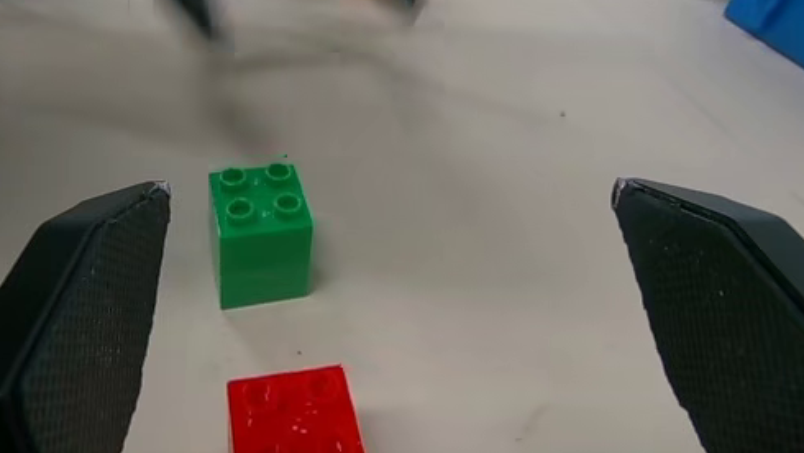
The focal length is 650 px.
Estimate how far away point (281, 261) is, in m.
0.212
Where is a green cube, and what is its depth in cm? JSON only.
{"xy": [261, 212], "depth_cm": 20.8}
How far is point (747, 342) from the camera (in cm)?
7.1
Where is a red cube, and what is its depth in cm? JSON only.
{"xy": [297, 452], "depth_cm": 14.8}
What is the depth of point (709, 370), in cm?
7.8
